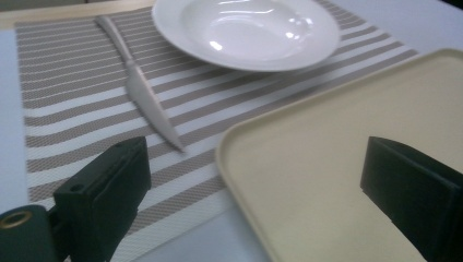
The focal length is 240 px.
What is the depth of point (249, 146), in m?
0.192
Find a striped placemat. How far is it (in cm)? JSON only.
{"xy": [70, 70], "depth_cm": 22.9}
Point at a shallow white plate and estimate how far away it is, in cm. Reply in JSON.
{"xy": [246, 33], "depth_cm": 30.0}
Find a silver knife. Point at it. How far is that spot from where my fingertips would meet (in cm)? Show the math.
Where the fingertips would meet: at (251, 146), depth ≈ 11.4 cm
Silver knife: at (144, 95), depth ≈ 21.8 cm
Forward = object depth − fingertip depth = 21.8 − 11.4 = 10.4 cm
Right of the fingertips ≈ -9.0 cm
Down from the fingertips ≈ -4.0 cm
Straight-line distance = √(forward² + right² + down²) = √(10.4² + (-9.0)² + (-4.0)²) = 14.3 cm
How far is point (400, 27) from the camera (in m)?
0.369
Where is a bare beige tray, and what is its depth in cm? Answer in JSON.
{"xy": [337, 126], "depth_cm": 21.9}
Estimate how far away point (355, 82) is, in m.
0.248
